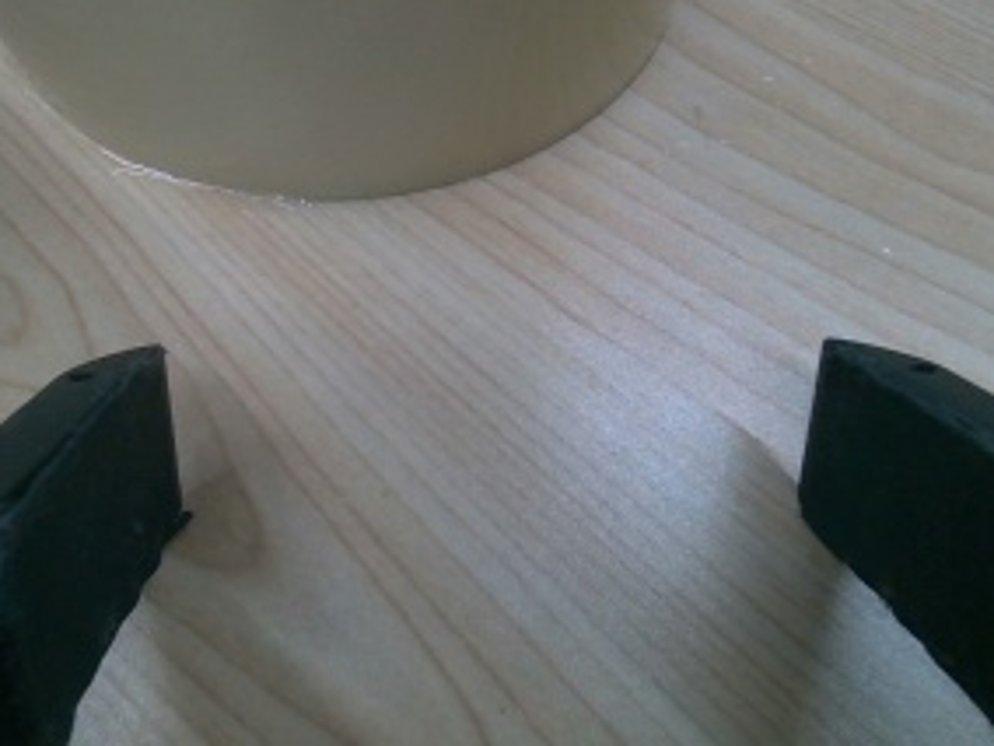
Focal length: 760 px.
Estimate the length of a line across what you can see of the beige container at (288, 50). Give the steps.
Physical size ~ 10.3 cm
Edges: (15, 52), (649, 52)
Apparent size = 649 - 15 = 634 px
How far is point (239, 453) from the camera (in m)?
0.103
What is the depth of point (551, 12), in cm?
10.3
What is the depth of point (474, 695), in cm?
8.9
